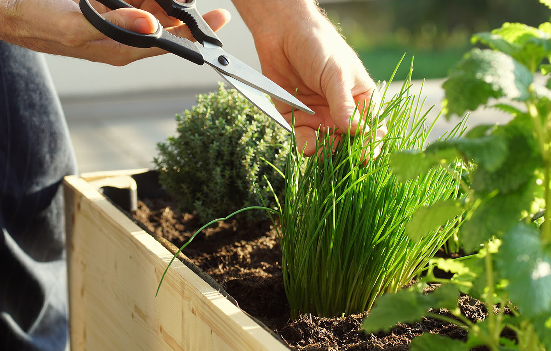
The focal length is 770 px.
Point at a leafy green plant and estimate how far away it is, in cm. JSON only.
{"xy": [358, 215], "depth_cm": 91.8}
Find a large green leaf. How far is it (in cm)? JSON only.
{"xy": [408, 306], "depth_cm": 68.0}
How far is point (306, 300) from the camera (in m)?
0.964
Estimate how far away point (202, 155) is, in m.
1.268
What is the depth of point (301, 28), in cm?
112.4
